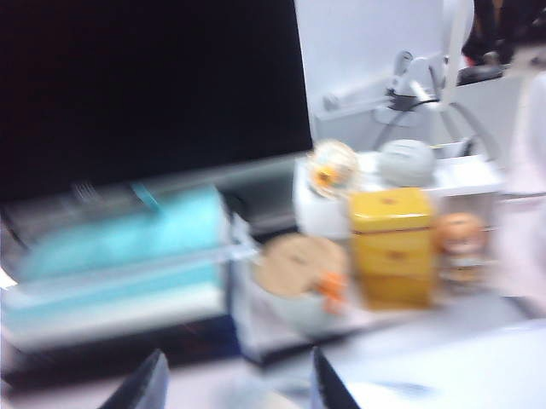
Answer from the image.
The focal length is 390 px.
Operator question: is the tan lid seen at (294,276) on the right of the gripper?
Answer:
Yes
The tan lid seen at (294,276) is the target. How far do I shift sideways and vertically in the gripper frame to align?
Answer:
Right by 0.022 m, down by 0.210 m
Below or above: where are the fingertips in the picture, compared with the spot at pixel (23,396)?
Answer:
Above
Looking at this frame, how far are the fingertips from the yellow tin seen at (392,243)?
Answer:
0.346 m
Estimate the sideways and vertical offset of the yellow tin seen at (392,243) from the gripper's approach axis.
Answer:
Right by 0.125 m, down by 0.172 m
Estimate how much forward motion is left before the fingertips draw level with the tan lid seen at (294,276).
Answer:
0.260 m
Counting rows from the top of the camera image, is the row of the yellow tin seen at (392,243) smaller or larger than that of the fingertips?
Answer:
Smaller
